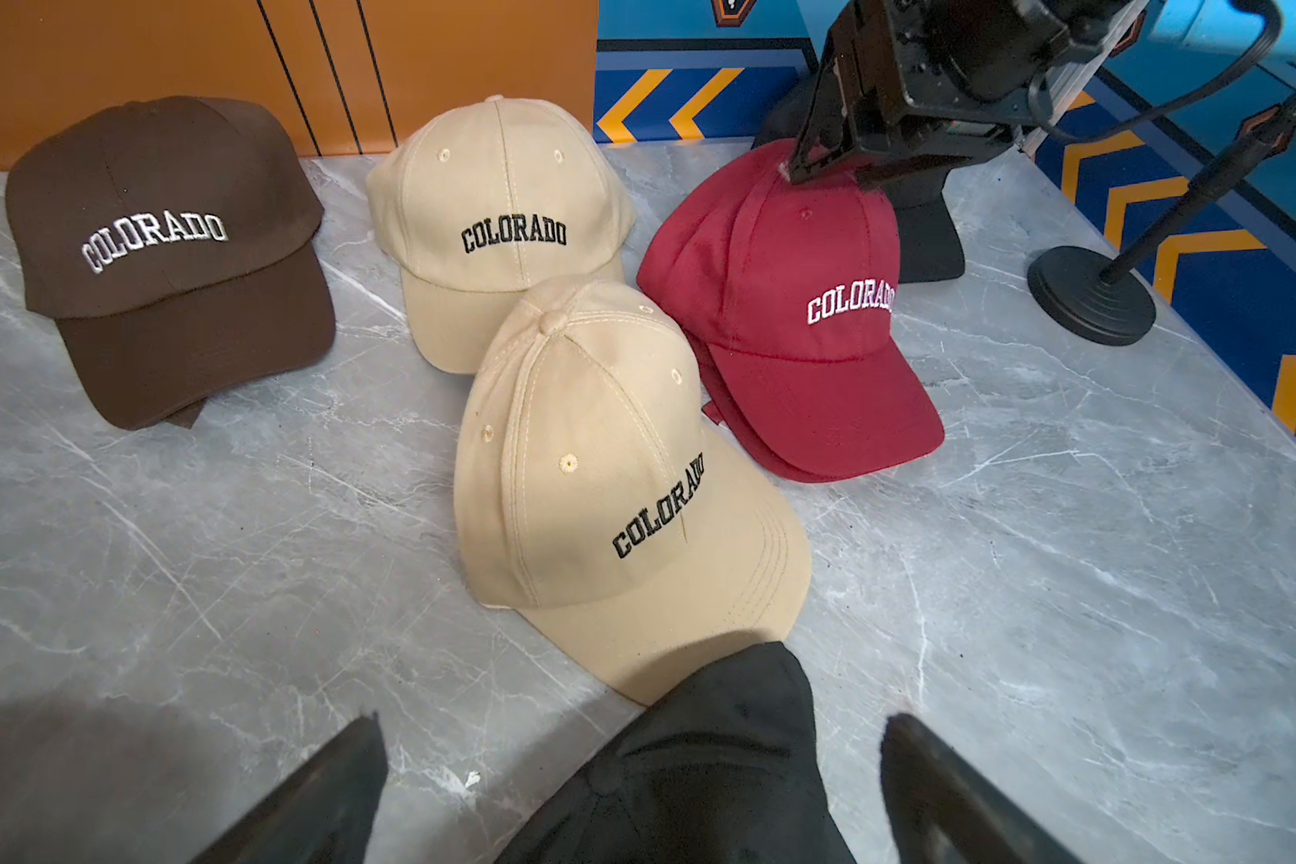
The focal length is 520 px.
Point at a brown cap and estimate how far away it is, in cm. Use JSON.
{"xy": [163, 206], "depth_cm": 32.4}
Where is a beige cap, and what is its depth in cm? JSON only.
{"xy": [501, 206], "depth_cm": 37.1}
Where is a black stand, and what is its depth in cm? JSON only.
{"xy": [1090, 296], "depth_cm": 48.8}
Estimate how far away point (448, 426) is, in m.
0.364
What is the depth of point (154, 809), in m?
0.247
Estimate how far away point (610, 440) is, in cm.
26.1
